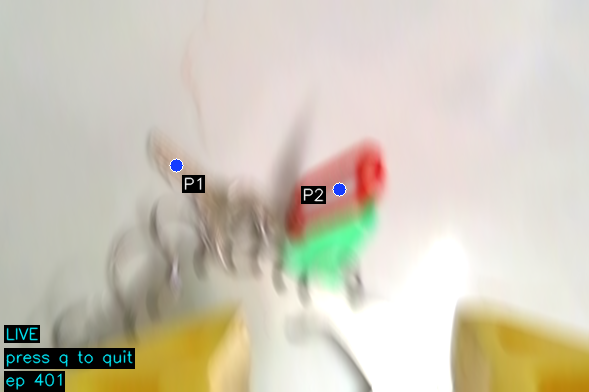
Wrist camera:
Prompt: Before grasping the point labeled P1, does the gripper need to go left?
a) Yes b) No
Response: a

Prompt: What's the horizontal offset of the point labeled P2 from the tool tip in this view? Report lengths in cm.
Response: Left by 0.3 cm

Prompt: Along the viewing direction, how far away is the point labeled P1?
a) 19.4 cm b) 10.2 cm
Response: a

